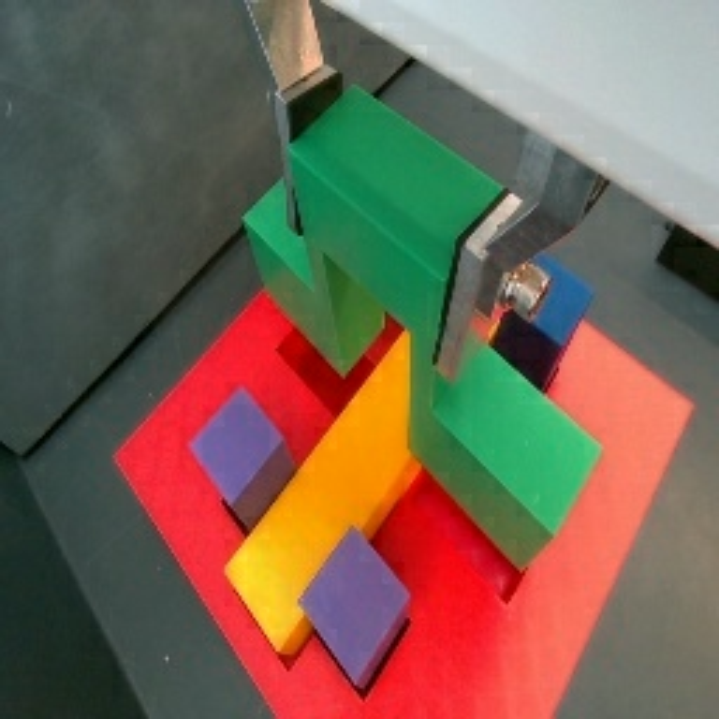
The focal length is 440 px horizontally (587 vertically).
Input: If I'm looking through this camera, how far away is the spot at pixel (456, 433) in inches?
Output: 6.4 in
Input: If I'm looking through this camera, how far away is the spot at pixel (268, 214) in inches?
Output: 8.4 in
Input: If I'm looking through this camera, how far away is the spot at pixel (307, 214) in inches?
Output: 6.2 in
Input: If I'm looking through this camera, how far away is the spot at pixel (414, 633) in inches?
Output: 8.0 in
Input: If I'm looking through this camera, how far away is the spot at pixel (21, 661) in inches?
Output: 8.3 in
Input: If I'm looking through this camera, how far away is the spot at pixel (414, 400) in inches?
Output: 6.9 in
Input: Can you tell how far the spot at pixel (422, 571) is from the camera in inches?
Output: 8.4 in
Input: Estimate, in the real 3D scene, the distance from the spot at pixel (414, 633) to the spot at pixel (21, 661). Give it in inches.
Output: 7.5 in
